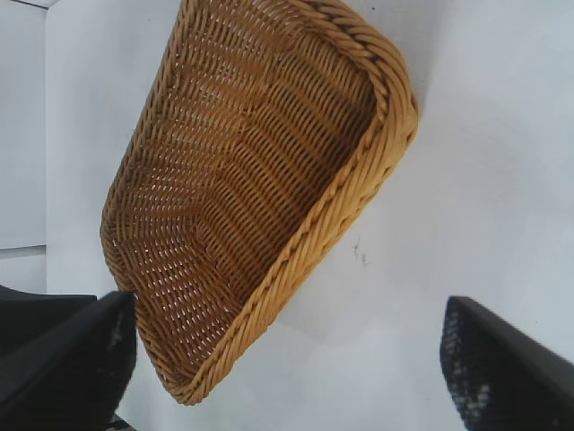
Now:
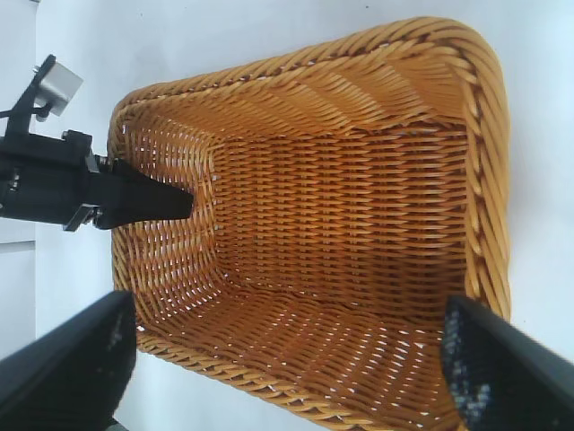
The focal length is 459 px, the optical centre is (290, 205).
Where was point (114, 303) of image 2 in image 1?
on the gripper
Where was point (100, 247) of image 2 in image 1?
hidden
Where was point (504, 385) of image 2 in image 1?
on the gripper
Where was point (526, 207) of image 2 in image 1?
[538, 206]
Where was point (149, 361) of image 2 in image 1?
hidden
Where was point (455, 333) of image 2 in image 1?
on the gripper
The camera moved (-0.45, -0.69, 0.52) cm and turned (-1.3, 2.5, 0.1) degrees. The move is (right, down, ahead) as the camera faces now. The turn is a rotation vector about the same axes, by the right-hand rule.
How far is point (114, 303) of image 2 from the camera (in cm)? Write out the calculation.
Match in image 1: it moves with the camera, so can't triangulate
Depth: about 10.7 cm
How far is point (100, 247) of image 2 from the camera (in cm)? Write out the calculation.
Match in image 1: hidden, so can't triangulate
Depth: about 50.8 cm
